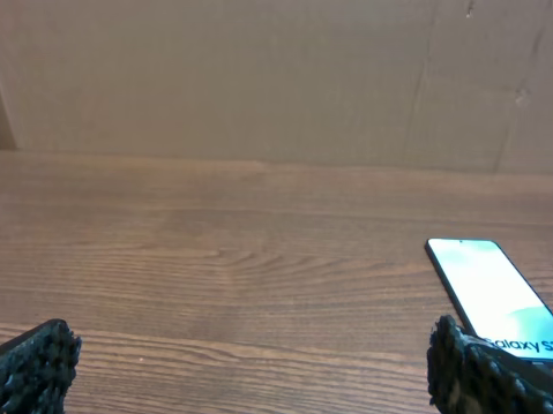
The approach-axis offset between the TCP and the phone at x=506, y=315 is 17.5 centimeters.
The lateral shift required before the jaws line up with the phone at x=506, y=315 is 21.3 centimeters to the right.
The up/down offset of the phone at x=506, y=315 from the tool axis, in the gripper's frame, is 15.0 centimeters down.
